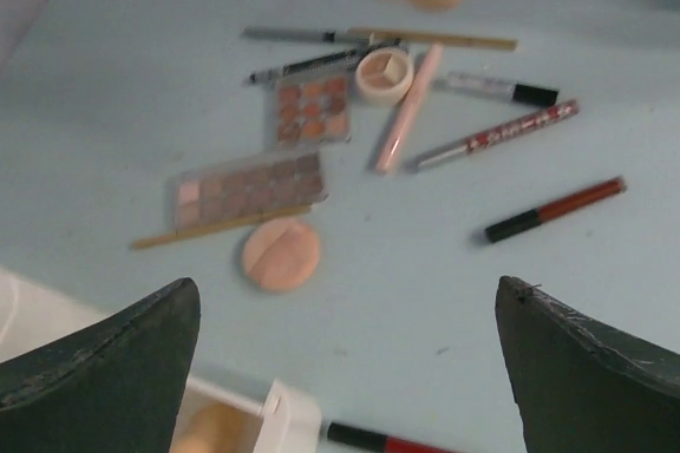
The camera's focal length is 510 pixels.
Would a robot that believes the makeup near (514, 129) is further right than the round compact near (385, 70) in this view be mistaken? no
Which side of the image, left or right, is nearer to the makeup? right
